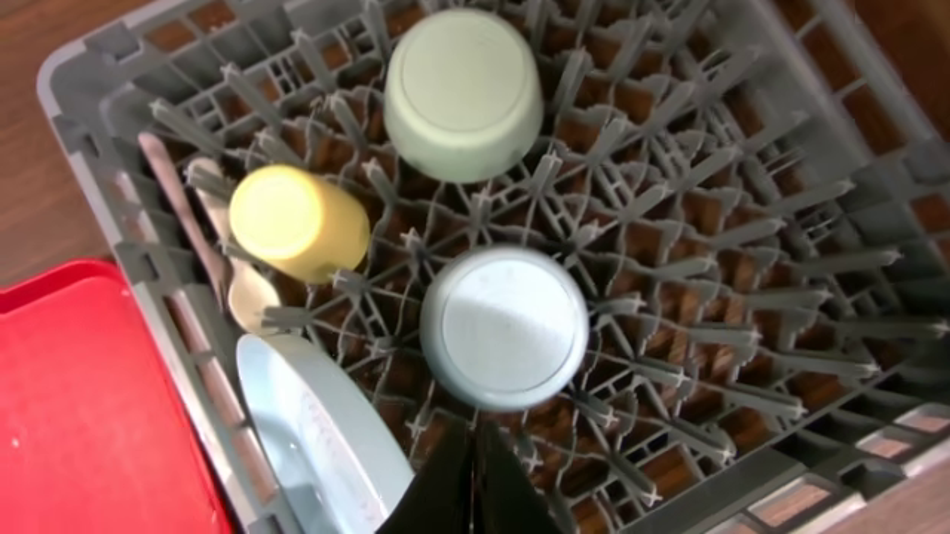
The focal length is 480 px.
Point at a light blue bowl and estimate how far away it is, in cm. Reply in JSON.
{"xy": [505, 327], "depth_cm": 28.9}
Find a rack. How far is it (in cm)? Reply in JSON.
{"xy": [713, 223], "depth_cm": 37.3}
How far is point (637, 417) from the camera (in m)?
0.353
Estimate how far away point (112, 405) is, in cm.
38.3
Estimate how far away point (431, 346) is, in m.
0.295
